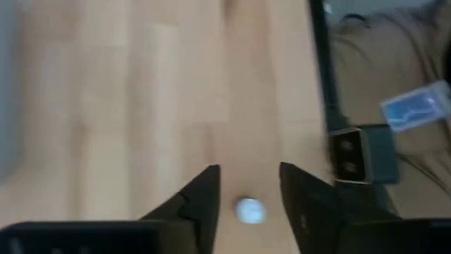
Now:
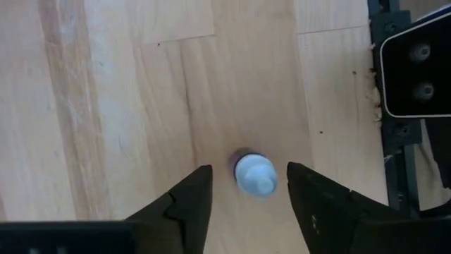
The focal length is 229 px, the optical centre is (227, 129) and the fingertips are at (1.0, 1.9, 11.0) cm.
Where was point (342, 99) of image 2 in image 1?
[309, 166]
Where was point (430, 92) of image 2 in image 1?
[355, 169]
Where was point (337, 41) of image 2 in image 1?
[308, 128]
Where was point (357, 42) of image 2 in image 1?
[319, 131]
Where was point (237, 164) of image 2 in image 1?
[239, 203]
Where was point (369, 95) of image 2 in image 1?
[325, 165]
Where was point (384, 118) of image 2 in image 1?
[336, 181]
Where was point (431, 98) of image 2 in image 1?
[356, 172]
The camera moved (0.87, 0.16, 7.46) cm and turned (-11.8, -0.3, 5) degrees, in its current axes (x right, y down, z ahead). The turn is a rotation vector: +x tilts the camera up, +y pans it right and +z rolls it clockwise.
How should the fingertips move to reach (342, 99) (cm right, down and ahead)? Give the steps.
In image 1: (309, 166)
Lens distortion: small
Without the rotation = (309, 166) rotated by (11.8, 0.3, -5) degrees = (310, 111)
Shift in x = 310 − 342 = -32 px
Pixels from centre = 310 − 227 = 83 px
Depth = (focal length × move right − pixels from centre × move ahead) ÷ shift = (229 × 0.87 − 83 × 7.46) ÷ (-32) = (199.23 − 619.18) ÷ (-32) = -419.95 ÷ (-32) = 13.1 cm
Right of the camera = (x − centre x) × depth ÷ focal length = (342 − 227) × 13.1 ÷ 229 = 6.6 cm
Down from the camera = (y − centre y) × depth ÷ focal length = (99 − 129) × 13.1 ÷ 229 = -1.7 cm
From the fingertips = (right, down, depth) − fingertips = (6.6, -1.7, 13.1) − (1.0, 1.9, 11.0) = (5.6, -3.6, 2.1) cm
Would the fingertips close on that exact spot? no
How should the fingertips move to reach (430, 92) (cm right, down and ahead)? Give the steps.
In image 1: (355, 169)
Lens distortion: small
Without the rotation = (355, 169) rotated by (11.8, 0.3, -5) degrees = (356, 110)
Shift in x = 356 − 430 = -74 px
Pixels from centre = 356 − 227 = 129 px
Depth = (focal length × move right − pixels from centre × move ahead) ÷ shift = (229 × 0.87 − 129 × 7.46) ÷ (-74) = (199.23 − 962.34) ÷ (-74) = -763.11 ÷ (-74) = 10.3 cm
Right of the camera = (x − centre x) × depth ÷ focal length = (430 − 227) × 10.3 ÷ 229 = 9.1 cm
Down from the camera = (y − centre y) × depth ÷ focal length = (92 − 129) × 10.3 ÷ 229 = -1.7 cm
From the fingertips = (right, down, depth) − fingertips = (9.1, -1.7, 10.3) − (1.0, 1.9, 11.0) = (8.1, -3.6, -0.7) cm
Would the fingertips close on that exact spot? no
